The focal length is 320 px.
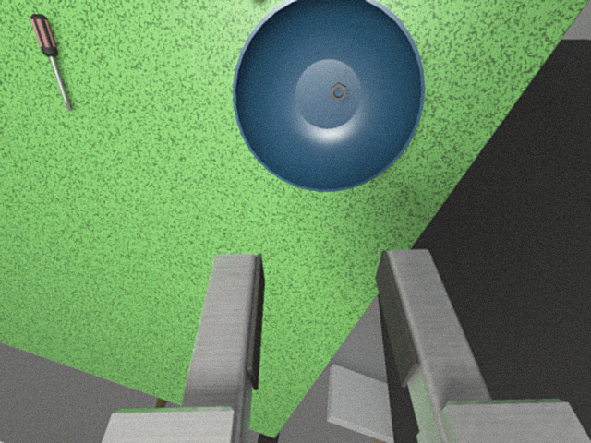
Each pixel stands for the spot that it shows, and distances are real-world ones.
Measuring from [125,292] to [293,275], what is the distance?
0.31m

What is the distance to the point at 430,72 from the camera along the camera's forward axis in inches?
12.66

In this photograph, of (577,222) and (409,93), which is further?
(577,222)

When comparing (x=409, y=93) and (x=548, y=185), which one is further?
(x=548, y=185)

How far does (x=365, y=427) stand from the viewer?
1.63 m

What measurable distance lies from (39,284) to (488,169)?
1110 millimetres

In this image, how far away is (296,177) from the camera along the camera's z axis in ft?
1.15

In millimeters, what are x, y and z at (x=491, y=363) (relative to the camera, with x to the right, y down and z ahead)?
(399, 288, 640)

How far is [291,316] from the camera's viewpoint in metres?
0.53

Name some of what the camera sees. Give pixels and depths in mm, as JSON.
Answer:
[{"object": "nut", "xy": [332, 93], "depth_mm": 333}, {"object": "bowl", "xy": [302, 82], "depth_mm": 340}, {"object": "screwdriver", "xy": [49, 49], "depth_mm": 352}]

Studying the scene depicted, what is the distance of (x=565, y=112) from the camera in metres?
0.70

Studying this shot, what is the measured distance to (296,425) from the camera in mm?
2288

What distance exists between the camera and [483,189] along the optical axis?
89.2 cm

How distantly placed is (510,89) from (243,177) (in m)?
0.31

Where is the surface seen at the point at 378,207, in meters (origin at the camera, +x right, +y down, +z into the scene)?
(0.106, -0.018, 0.406)

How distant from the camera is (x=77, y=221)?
0.49 m

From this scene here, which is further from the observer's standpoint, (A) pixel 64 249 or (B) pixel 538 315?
(B) pixel 538 315

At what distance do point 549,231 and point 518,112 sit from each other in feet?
1.38
